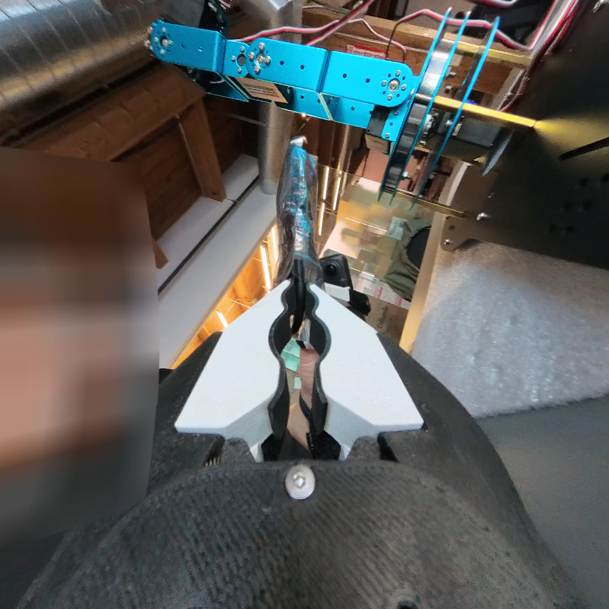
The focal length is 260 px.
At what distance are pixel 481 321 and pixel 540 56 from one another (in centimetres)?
16.9

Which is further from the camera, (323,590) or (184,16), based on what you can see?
(184,16)

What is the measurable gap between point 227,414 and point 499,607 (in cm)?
5.9

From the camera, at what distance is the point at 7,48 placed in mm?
1005

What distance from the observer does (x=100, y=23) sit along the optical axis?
1.235 m

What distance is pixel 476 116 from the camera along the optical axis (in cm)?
15.2

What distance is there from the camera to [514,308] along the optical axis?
0.108 meters

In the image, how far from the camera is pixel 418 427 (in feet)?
0.210

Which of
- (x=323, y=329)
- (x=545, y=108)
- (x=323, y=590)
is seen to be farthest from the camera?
(x=545, y=108)

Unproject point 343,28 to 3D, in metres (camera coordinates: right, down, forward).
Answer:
(0.382, -2.667, 2.471)

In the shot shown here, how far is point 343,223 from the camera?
3.355 meters

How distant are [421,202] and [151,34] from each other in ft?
0.874

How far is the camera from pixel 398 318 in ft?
8.599

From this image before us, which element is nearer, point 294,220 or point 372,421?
point 372,421

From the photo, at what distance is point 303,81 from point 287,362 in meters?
2.336

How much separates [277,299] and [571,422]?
102 millimetres

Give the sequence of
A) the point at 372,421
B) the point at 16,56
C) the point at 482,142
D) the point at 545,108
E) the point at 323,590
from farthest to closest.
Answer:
the point at 16,56, the point at 482,142, the point at 545,108, the point at 372,421, the point at 323,590

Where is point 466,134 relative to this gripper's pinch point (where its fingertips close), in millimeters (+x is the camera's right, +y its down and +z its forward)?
(110, -100, 17)

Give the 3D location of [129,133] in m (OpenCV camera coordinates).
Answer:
(-1.148, -1.125, 1.679)

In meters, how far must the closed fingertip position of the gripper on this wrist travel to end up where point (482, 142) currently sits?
0.154

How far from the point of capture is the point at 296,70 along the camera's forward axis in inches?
7.54

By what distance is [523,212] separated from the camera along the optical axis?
0.390 ft

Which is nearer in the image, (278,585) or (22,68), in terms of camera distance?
(278,585)

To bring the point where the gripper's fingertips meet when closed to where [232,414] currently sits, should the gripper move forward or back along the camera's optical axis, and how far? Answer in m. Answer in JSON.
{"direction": "back", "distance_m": 0.086}

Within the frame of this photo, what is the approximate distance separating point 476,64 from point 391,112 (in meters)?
0.054

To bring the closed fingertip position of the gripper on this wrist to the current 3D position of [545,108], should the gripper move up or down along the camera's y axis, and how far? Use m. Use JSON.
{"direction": "up", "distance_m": 0.093}

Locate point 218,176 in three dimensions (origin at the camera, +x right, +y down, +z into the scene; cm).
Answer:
(-100.5, -149.2, 297.1)
